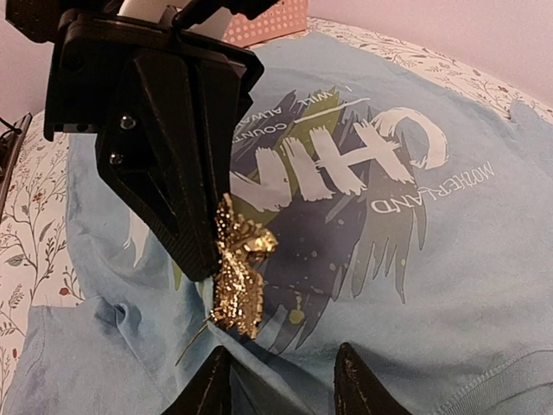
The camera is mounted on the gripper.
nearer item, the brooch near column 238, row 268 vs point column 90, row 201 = brooch near column 238, row 268
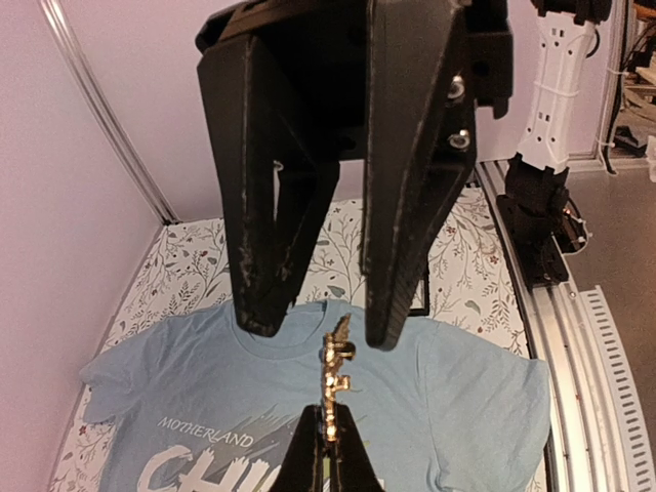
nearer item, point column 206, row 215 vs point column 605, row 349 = point column 605, row 349
